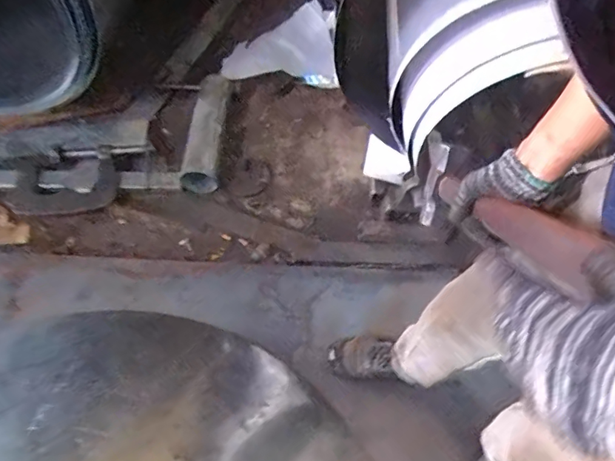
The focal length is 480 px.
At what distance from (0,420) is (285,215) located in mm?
879

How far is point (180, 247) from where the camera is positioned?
4.581ft

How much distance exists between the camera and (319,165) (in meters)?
1.584

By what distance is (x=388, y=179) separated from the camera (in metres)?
1.336

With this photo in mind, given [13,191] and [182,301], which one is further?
[13,191]

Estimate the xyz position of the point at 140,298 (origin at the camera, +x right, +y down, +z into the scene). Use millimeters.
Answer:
(-468, 189, 1337)

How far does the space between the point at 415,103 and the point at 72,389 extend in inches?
38.90

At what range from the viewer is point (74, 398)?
1003mm

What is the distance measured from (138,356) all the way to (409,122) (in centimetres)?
84.2

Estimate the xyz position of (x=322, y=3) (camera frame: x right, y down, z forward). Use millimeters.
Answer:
(62, -945, 1987)

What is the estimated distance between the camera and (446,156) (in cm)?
89.8

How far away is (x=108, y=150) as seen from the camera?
146.7 cm

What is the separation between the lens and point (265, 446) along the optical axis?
1.106 m

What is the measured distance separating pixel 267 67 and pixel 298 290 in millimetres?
880

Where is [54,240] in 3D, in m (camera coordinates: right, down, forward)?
(-0.722, 0.029, 1.364)

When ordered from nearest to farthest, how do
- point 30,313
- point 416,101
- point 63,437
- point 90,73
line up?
point 63,437 → point 416,101 → point 30,313 → point 90,73

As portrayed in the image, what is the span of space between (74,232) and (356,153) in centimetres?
90.8

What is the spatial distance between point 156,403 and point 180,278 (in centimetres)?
35.0

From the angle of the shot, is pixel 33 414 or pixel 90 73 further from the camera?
pixel 90 73

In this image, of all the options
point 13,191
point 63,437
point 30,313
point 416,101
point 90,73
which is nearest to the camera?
point 63,437

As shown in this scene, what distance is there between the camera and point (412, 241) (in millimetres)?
1401

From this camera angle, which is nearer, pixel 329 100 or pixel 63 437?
pixel 63 437

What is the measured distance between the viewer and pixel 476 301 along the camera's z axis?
0.717 metres
